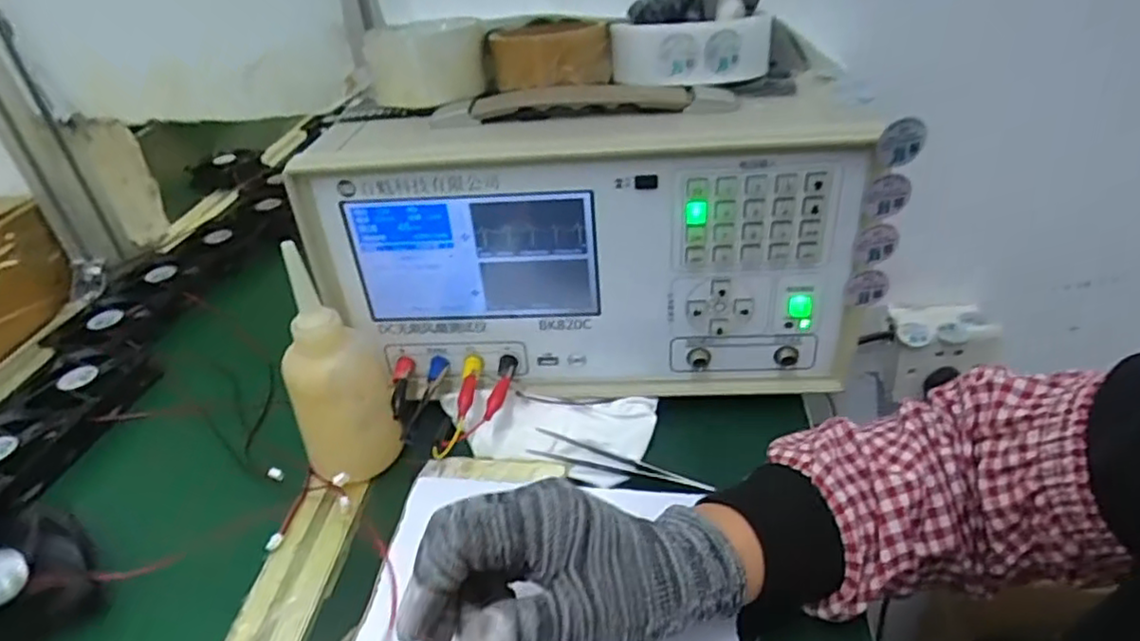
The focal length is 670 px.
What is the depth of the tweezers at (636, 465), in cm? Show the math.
Edges: (535, 451), (715, 491)
Physical span across the line of sight ~ 11.9 cm
Span in pixels = sqrt((715 - 535)**2 + (491 - 451)**2) = 184 px
Distance from the camera = focal length * physical span / span in pixels = 670 * 11.9 / 184 = 43.3 cm
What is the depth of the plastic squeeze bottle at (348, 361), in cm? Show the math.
Edges: (291, 239), (367, 480)
Physical span across the line of sight ~ 16.2 cm
Span in pixels = sqrt((367 - 291)**2 + (480 - 239)**2) = 253 px
Distance from the camera = focal length * physical span / span in pixels = 670 * 16.2 / 253 = 42.9 cm
